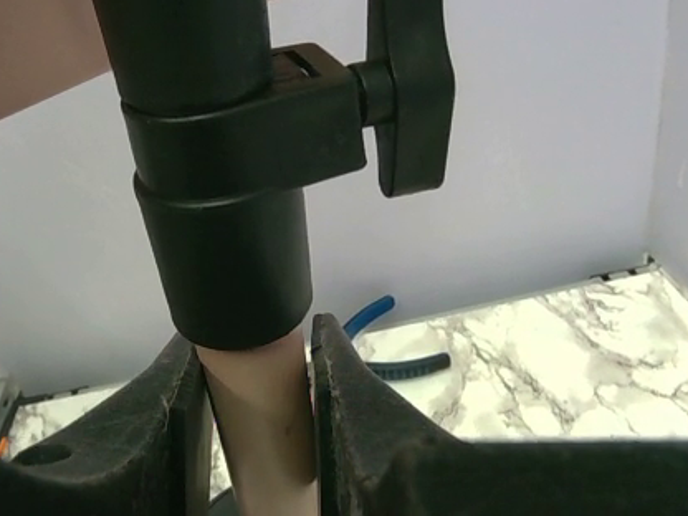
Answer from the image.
Find the distance between the spot at pixel (243, 189) and the camera. A rough figure will do. Answer in a sentence.
Answer:
The spot at pixel (243, 189) lies at roughly 4in from the camera.
How far away does the spot at pixel (341, 222) sit from the point where this was shot? A rough figure will do. Answer in a sentence.
Answer:
The distance between the lens and the spot at pixel (341, 222) is 26in.
Which of the two, the spot at pixel (379, 66) or the spot at pixel (133, 212), is further from the camera? Answer in a sentence.
Answer:
Given the spot at pixel (379, 66) and the spot at pixel (133, 212), the farther one from the lens is the spot at pixel (133, 212).
